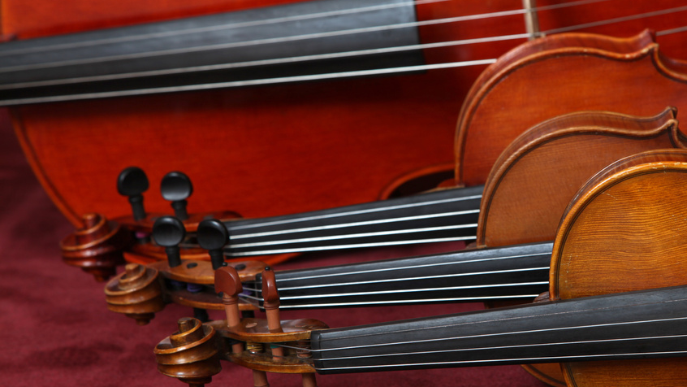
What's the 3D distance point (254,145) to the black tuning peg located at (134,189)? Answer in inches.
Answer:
Best guess: 7.6 in.
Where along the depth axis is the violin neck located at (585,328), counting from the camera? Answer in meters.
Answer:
0.658 m from the camera.
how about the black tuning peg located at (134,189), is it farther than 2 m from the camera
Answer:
no
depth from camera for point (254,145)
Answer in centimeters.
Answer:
Roughly 100.0 cm from the viewpoint.
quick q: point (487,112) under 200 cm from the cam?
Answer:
yes
